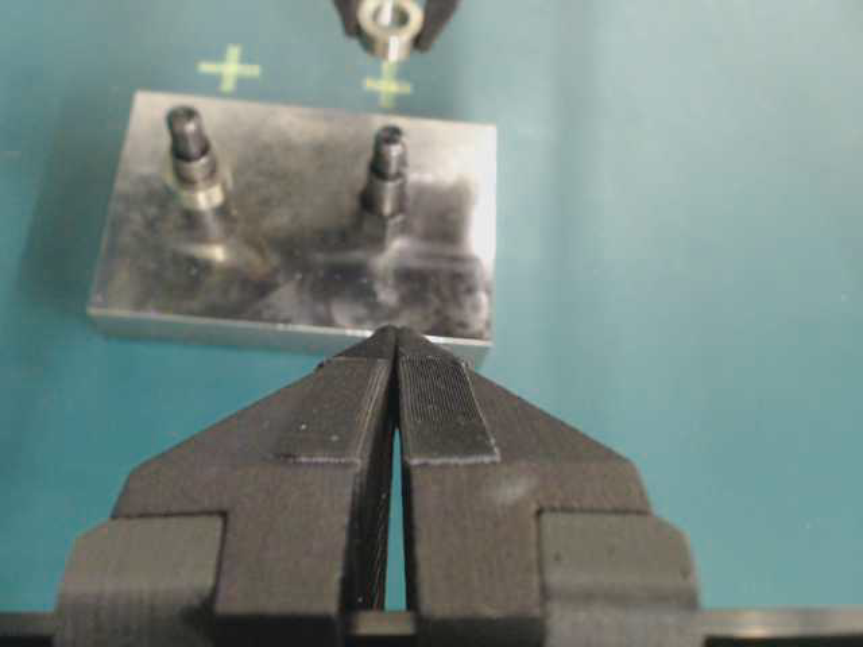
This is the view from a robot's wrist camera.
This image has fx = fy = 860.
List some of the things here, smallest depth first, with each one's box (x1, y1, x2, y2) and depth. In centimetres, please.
1. metal bolt: [371, 125, 407, 179]; 28.7 cm
2. metal bolt: [167, 106, 210, 162]; 28.9 cm
3. metal block: [88, 92, 496, 361]; 32.9 cm

